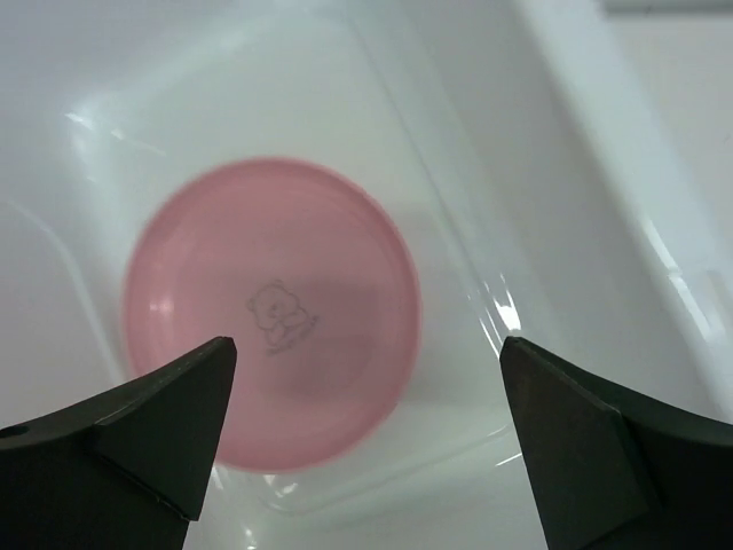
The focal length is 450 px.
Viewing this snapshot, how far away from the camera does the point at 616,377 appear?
0.902 feet

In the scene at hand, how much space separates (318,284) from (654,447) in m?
0.239

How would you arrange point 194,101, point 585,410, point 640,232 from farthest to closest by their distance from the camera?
point 194,101, point 640,232, point 585,410

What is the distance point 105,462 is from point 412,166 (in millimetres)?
252

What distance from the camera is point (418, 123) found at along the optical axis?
0.964 feet

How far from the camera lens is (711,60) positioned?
27.2 centimetres

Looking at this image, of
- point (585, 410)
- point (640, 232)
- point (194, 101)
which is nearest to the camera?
point (585, 410)

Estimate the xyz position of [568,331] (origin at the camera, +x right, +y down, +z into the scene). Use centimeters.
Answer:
(12.1, 3.2, 27.9)

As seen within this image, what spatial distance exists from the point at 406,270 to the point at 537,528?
0.594 ft

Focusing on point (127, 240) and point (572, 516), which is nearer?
point (572, 516)

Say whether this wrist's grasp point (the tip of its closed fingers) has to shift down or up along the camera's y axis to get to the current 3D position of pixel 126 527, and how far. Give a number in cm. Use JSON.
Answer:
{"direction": "down", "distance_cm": 2.5}

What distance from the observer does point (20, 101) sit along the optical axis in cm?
31.2

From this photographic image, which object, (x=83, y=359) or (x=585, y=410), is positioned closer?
(x=585, y=410)

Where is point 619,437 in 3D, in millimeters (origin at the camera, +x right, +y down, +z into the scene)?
(43, 28, 79)

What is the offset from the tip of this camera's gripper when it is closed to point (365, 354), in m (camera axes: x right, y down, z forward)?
(-0.003, 0.026, 0.140)

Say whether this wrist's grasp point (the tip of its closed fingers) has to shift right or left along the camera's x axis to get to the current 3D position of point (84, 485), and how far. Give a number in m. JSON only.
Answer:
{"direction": "left", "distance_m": 0.044}

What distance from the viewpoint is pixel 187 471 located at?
0.110 metres

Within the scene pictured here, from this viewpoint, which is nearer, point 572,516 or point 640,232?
point 572,516

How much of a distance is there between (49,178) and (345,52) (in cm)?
23.8

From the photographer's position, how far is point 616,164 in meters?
0.278

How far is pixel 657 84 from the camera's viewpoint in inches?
10.85

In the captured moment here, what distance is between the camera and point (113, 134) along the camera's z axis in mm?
325

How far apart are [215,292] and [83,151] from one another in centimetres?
15.2

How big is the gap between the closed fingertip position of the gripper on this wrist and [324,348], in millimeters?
149

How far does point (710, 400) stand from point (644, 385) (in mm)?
38

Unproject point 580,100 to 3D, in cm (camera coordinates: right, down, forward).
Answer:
(13.0, -11.4, 28.2)

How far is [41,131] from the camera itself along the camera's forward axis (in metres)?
0.332
